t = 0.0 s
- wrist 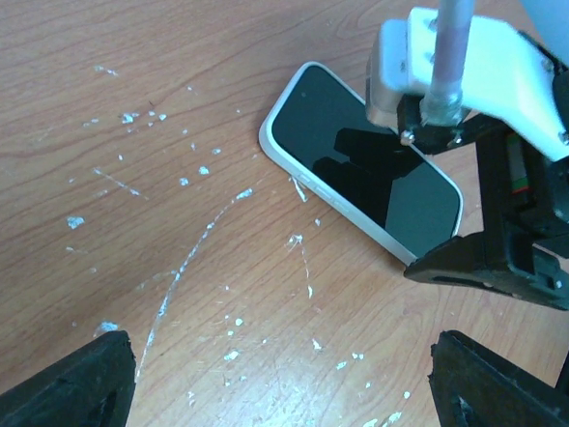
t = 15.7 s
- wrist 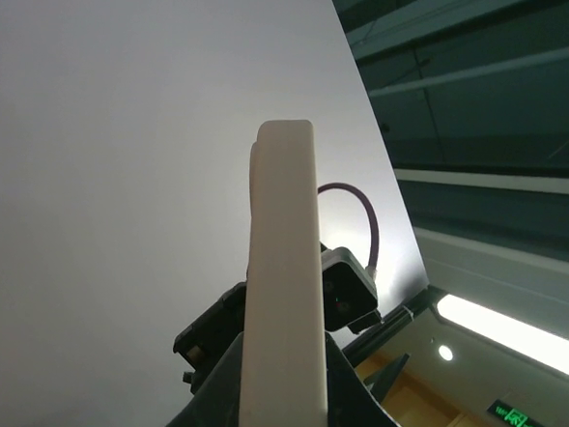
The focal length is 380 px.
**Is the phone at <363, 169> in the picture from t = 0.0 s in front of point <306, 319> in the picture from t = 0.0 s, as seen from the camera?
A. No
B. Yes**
A.

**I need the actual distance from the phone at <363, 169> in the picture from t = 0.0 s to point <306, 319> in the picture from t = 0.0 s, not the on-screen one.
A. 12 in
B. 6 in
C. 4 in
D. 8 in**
C.

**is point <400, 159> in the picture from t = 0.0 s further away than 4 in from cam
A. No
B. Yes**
B.

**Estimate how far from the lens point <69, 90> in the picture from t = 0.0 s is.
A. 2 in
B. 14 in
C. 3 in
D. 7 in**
D.

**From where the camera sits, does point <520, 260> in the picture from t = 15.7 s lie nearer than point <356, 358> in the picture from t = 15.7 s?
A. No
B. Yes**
A.

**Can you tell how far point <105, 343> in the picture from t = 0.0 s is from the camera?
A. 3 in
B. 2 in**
A.

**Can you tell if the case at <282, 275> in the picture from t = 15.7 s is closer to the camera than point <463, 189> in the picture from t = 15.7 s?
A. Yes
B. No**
A.

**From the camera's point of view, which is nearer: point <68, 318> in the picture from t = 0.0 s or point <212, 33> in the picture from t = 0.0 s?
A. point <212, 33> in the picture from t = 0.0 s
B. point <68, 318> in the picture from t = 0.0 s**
B.

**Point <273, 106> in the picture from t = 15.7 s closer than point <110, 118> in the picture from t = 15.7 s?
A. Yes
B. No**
B.

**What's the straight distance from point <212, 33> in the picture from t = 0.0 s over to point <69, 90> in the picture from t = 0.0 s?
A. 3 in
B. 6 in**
A.

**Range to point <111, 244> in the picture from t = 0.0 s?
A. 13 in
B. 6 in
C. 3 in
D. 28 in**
B.

